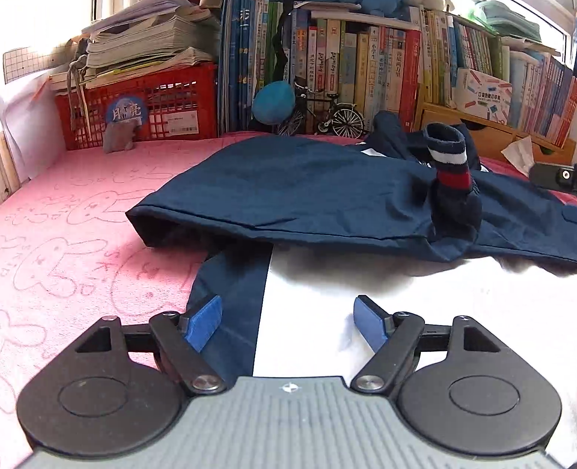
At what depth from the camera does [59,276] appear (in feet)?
0.542

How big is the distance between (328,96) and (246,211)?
377 millimetres

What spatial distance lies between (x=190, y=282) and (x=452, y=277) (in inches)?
6.96

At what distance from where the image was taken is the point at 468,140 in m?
0.334

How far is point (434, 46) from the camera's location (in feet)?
1.334

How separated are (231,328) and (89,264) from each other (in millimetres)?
140

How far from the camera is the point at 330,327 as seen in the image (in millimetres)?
135

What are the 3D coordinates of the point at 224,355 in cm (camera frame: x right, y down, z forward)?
(-3.0, 5.7, 12.0)

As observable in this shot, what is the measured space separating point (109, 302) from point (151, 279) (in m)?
0.035

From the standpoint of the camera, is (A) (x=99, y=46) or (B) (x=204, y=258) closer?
(B) (x=204, y=258)

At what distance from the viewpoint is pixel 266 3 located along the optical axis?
1.132ft

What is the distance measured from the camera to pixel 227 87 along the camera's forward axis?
1.367ft

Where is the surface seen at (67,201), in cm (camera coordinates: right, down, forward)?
(-28.6, -4.3, 27.3)

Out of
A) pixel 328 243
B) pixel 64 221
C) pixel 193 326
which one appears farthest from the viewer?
pixel 64 221

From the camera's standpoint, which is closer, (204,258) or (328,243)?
(328,243)

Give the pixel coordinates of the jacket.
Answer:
[328, 187]

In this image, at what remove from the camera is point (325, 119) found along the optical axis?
0.461 m

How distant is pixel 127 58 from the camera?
328 mm
